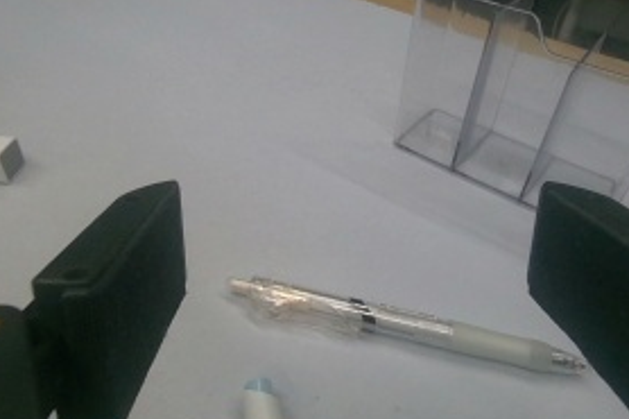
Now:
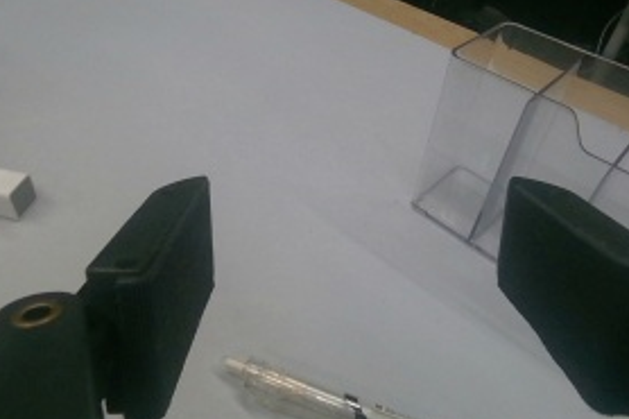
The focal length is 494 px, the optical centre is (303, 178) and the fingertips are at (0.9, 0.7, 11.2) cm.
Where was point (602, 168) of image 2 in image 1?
[567, 68]
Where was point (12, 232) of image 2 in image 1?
[3, 194]
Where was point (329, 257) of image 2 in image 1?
[320, 191]
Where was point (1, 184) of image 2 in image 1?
out of view
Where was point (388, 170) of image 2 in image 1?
[367, 120]
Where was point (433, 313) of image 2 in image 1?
[425, 230]
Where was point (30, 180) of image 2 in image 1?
[17, 144]
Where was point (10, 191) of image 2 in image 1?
out of view
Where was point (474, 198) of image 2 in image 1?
[452, 133]
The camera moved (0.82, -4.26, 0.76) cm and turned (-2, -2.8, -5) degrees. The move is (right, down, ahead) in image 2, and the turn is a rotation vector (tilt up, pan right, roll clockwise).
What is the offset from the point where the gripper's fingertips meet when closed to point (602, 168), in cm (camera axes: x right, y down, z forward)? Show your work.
In image 1: (567, 68)
Lens distortion: small
Without the rotation = (567, 68) rotated by (2, 2.8, 5) degrees = (611, 72)
Shift in y = 72 - 168 = -96 px
Pixels from centre = 72 - 178 = -106 px
Depth = (focal length * move down - pixels from centre * move ahead) / shift = (494 * (-4.26) - (-106) * 0.76) / (-96) = (-2104.44 - (-80.56)) / (-96) = -2023.88 / (-96) = 21.1 cm
Right of the camera ~ 13.0 cm
Down from the camera ~ -0.4 cm
Offset = (right, down, depth) - fingertips = (13.0, -0.4, 21.1) - (0.9, 0.7, 11.2) = (12.1, -1.1, 9.9) cm
Would the fingertips close on that exact spot? no
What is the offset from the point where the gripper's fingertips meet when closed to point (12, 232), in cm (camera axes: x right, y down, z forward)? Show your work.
In image 1: (3, 194)
Lens distortion: small
Without the rotation = (3, 194) rotated by (2, 2.8, 5) degrees = (35, 152)
Shift in y = 152 - 232 = -80 px
Pixels from centre = 152 - 178 = -26 px
Depth = (focal length * move down - pixels from centre * move ahead) / shift = (494 * (-4.26) - (-26) * 0.76) / (-80) = (-2104.44 - (-19.76)) / (-80) = -2084.68 / (-80) = 26.1 cm
Right of the camera ~ -15.6 cm
Down from the camera ~ 2.8 cm
Offset = (right, down, depth) - fingertips = (-15.6, 2.8, 26.1) - (0.9, 0.7, 11.2) = (-16.5, 2.1, 14.9) cm
Would the fingertips close on that exact spot? no
